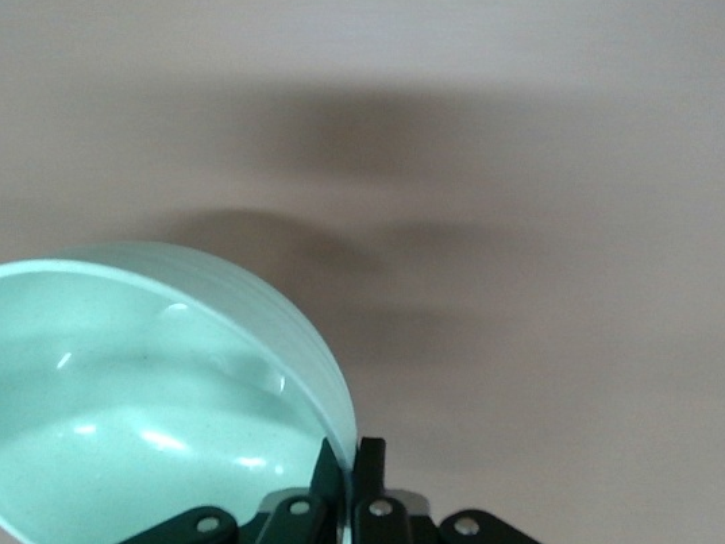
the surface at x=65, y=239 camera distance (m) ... 0.228
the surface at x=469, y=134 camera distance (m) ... 0.200
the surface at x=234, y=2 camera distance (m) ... 0.189
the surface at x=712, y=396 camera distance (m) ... 0.236
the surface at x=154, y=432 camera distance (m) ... 0.198
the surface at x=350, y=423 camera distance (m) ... 0.151
